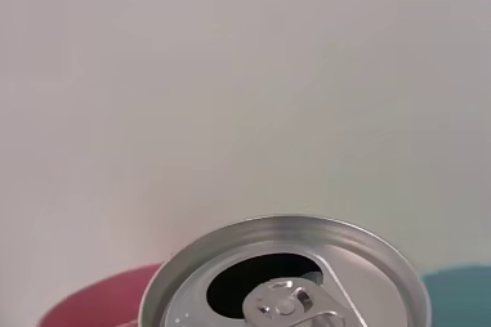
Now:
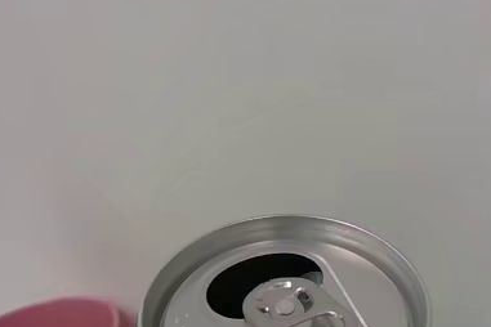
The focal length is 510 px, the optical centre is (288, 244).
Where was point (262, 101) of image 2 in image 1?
[328, 66]
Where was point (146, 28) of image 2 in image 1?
[236, 28]
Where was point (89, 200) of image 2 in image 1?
[177, 176]
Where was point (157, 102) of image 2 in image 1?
[244, 82]
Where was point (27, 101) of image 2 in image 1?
[126, 102]
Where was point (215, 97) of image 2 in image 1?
[292, 69]
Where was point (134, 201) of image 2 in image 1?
[219, 167]
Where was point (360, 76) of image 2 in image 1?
[400, 36]
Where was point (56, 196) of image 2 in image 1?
[145, 179]
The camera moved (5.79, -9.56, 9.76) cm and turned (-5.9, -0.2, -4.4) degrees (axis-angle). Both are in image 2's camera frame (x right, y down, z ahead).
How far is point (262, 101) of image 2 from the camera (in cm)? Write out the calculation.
Match in image 1: (328, 66)
Lens distortion: small
Without the rotation = (328, 66) rotated by (5.9, 0.2, 4.4) degrees = (348, 9)
Parallax in y = 9 - 101 = -92 px
Pixels from centre = 9 - 244 = -235 px
Depth = (focal length · move down - pixels from centre · move ahead) / parallax = (510 · (-9.56) - (-235) · 9.76) / (-92) = (-4875.6 - (-2293.6)) / (-92) = -2582 / (-92) = 28.1 cm
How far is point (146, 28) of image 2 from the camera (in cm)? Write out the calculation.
Match in image 1: (236, 28)
Lens distortion: small
Without the rotation = (236, 28) rotated by (5.9, 0.2, 4.4) degrees = (255, -40)
Parallax in x = 255 - 146 = 109 px
Pixels from centre = 255 - 288 = -33 px
Depth = (focal length · move right - pixels from centre · move ahead) / parallax = (510 · 5.79 - (-33) · 9.76) / 109 = (2952.9 - (-322.08)) / 109 = 3274.98 / 109 = 30.0 cm
